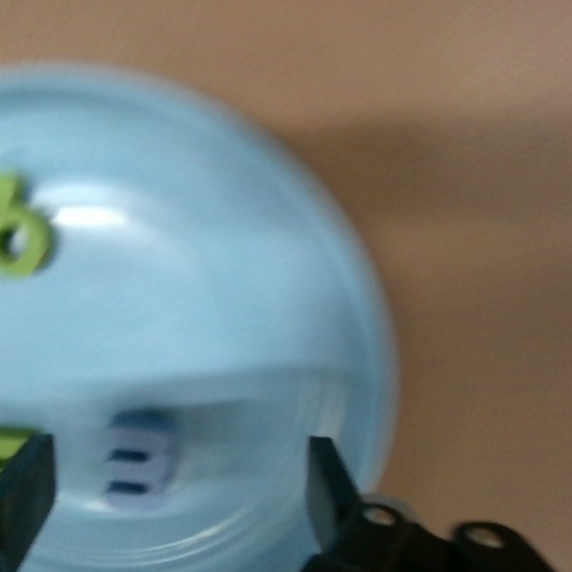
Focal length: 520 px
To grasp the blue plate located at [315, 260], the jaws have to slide right.
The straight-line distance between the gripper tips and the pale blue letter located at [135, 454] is 3.1 centimeters.
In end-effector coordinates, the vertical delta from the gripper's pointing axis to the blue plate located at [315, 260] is 6.8 centimeters up.
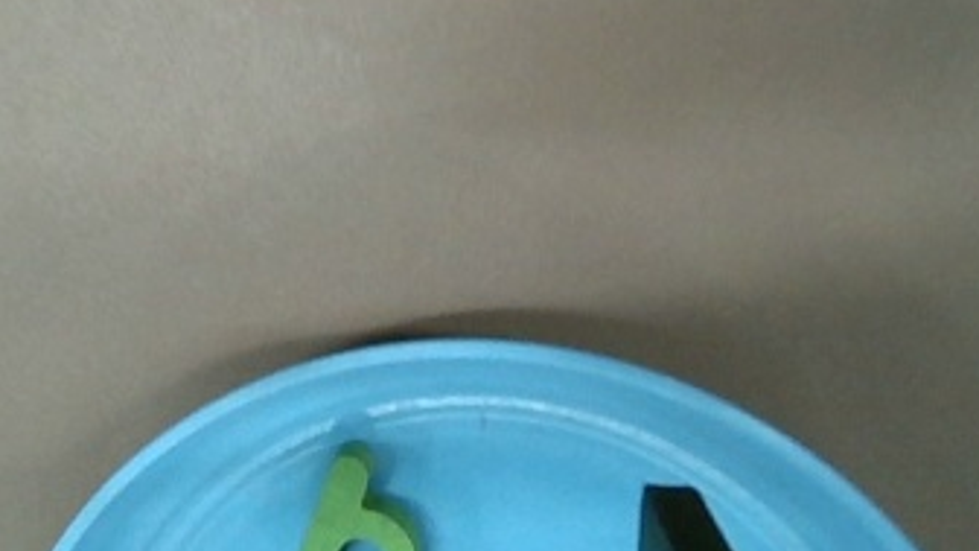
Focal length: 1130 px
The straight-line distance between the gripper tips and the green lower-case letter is 6.6 centimeters.
